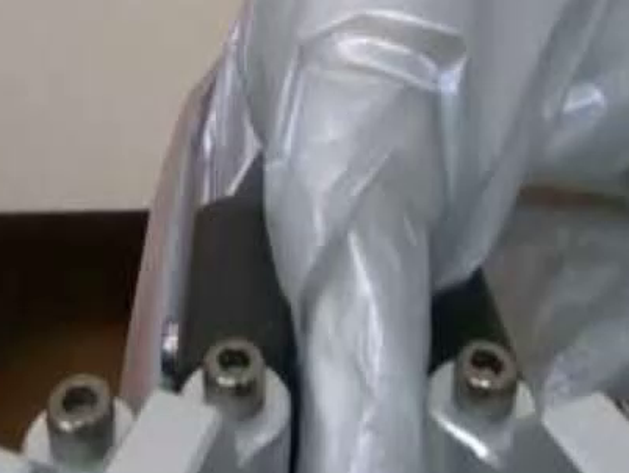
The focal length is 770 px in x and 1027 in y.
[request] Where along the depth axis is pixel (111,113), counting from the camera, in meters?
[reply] Its depth is about 0.275 meters.
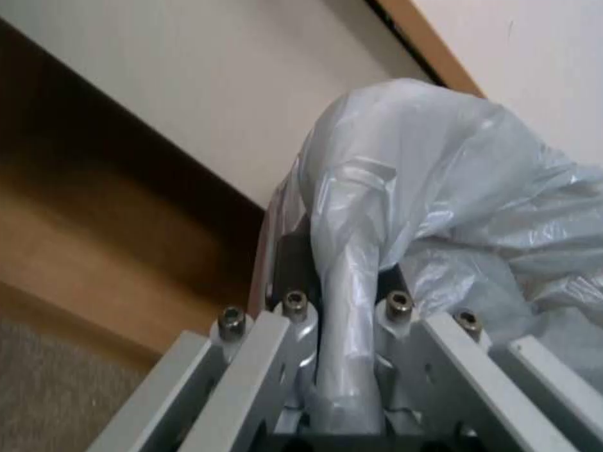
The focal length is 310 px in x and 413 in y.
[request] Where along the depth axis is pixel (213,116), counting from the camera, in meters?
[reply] Its depth is about 0.247 meters.
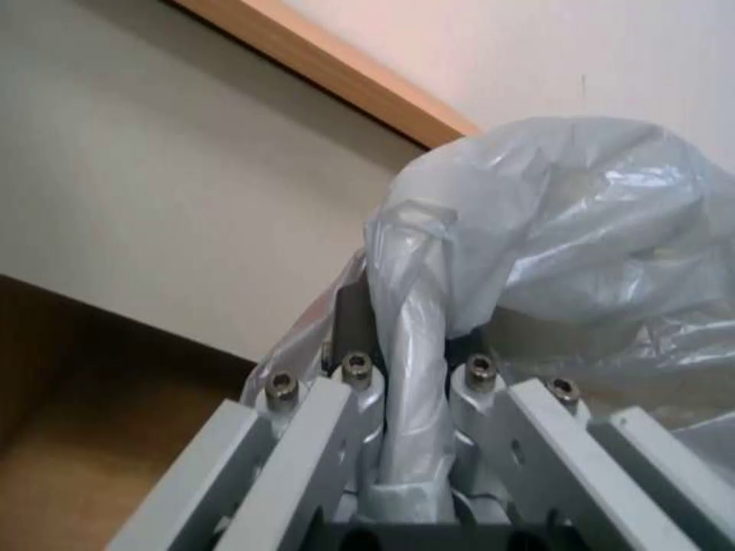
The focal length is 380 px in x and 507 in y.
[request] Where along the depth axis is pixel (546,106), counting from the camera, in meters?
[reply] Its depth is about 0.512 meters.
